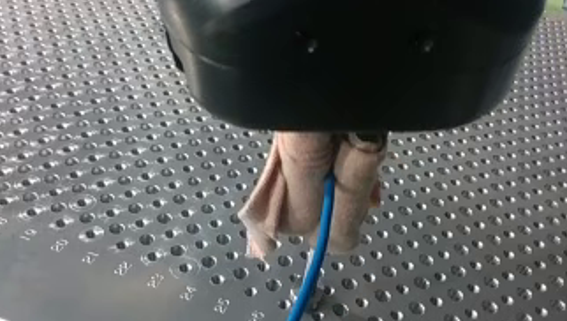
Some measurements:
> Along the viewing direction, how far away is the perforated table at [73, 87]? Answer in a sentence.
From the lens, the perforated table at [73, 87] is about 17.2 in away.
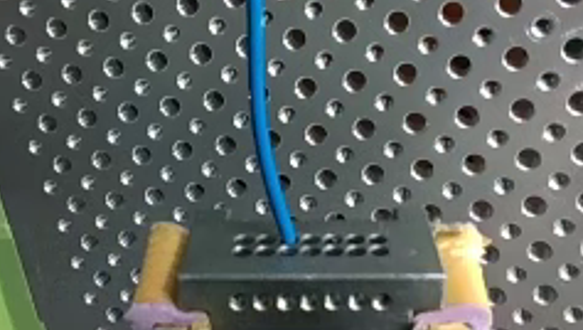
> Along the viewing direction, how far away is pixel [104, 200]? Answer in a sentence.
From the lens, pixel [104, 200] is about 13.3 in away.
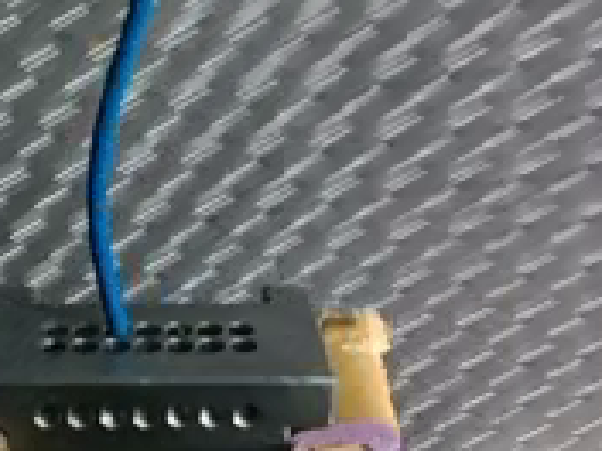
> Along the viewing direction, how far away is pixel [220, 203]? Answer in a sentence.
From the lens, pixel [220, 203] is about 12.7 in away.
